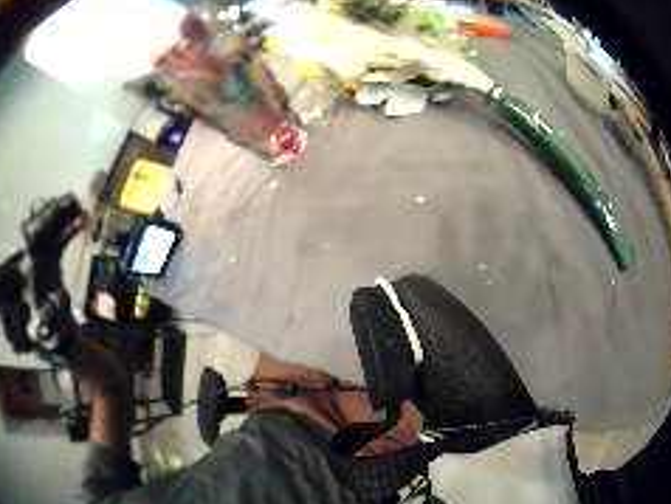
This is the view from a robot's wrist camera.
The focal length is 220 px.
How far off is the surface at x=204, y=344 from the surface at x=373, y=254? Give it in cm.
roughly 182.0 centimetres
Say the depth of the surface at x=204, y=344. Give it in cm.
I'd estimate 146.6 centimetres.
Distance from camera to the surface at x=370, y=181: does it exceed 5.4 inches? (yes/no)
Yes
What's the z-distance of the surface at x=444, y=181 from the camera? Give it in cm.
About 21.3 centimetres from the camera.
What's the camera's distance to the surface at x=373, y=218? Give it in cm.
Approximately 23.4 centimetres.
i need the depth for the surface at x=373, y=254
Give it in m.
Maybe 0.221 metres.
